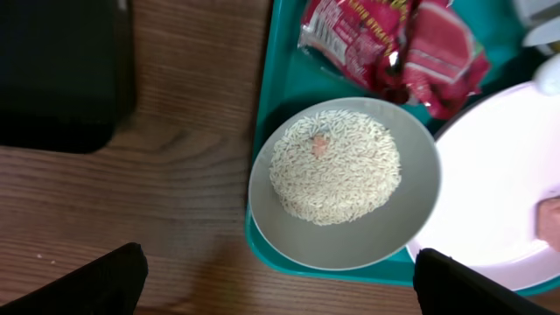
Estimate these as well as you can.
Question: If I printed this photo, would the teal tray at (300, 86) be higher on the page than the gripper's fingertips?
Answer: Yes.

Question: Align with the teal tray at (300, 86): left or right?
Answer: I'm going with right.

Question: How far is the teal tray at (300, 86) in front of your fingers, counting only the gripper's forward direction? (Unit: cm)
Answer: Something like 12.9 cm.

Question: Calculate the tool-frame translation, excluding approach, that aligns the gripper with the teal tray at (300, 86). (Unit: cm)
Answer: You'd move 1.4 cm to the right and 3.0 cm up.

